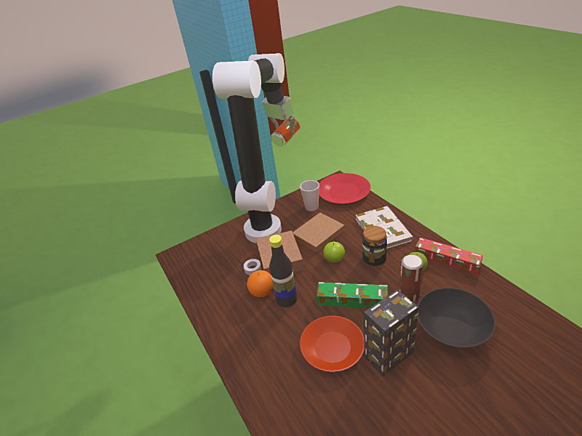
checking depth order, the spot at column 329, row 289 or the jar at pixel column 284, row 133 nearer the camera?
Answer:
The spot at column 329, row 289 is in front.
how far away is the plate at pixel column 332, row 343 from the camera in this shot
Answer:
Roughly 1.02 metres from the viewpoint.
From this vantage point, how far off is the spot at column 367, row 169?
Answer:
About 2.83 metres from the camera.
